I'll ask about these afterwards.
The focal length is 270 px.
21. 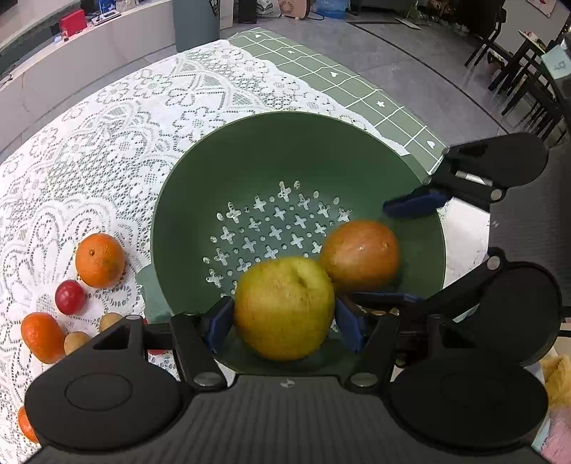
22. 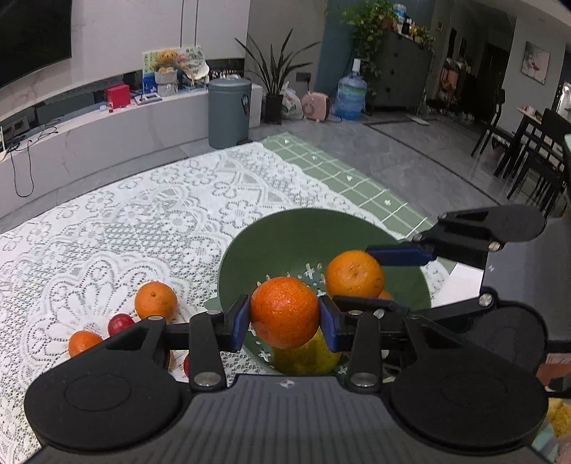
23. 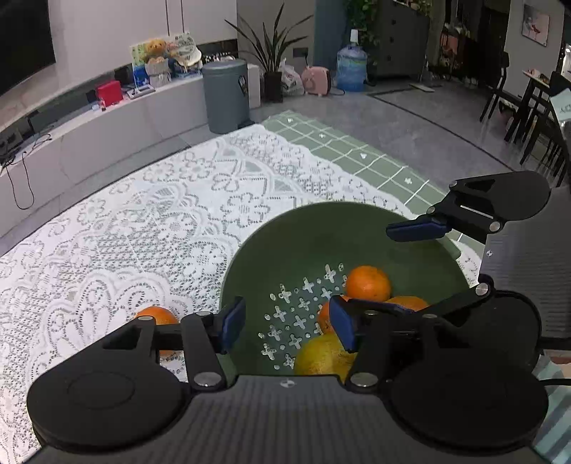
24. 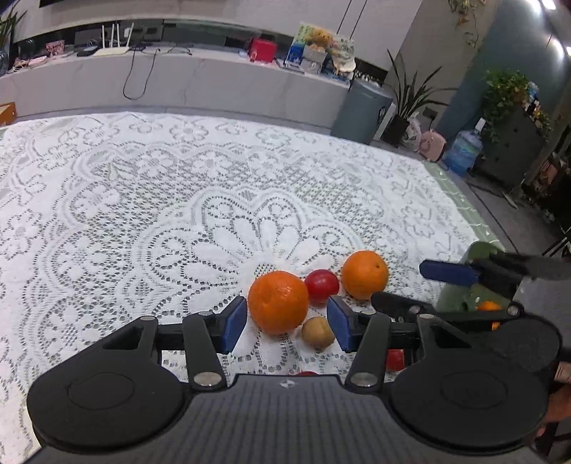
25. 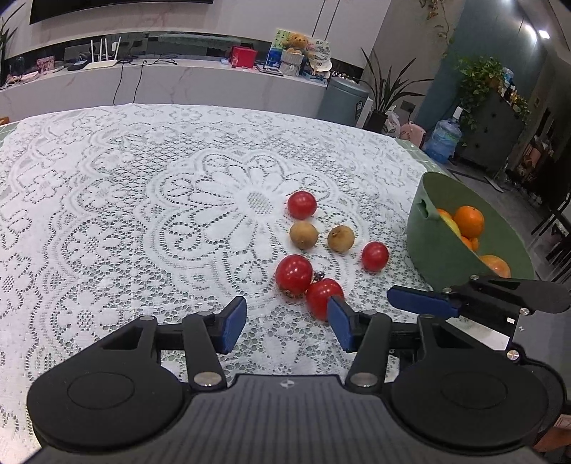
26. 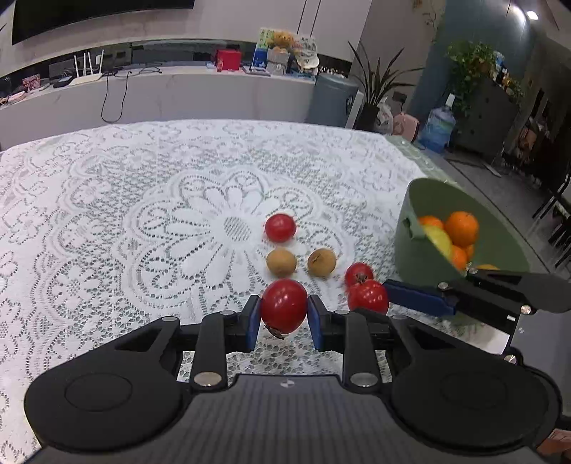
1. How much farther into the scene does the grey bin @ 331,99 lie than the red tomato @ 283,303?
about 121.7 centimetres
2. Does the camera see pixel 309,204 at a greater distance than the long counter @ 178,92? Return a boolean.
false
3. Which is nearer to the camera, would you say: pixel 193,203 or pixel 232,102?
pixel 193,203
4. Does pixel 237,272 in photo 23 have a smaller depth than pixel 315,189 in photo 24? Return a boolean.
true
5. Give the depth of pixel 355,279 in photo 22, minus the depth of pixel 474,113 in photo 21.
-108.2 centimetres
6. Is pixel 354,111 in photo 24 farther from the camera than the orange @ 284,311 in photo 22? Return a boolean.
true
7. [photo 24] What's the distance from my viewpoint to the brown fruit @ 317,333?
about 19.1 centimetres
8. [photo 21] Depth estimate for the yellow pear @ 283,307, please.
about 12.3 centimetres
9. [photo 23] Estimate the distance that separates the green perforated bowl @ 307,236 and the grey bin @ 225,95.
about 129.4 centimetres
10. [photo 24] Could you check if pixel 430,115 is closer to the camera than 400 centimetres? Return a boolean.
true
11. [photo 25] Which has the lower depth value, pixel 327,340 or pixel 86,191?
pixel 327,340
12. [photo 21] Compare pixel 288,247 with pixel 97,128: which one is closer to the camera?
pixel 288,247
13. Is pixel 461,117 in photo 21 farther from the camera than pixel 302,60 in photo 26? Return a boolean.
false
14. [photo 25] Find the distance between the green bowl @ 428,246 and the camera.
about 24.4 centimetres
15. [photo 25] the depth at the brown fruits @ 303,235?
about 24.4 centimetres
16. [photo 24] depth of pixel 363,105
about 129.0 centimetres
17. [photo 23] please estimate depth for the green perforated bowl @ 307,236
about 25.0 centimetres
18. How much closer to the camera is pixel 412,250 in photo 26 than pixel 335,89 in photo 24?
115.3 centimetres
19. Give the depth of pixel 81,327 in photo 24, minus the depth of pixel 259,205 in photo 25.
-13.6 centimetres
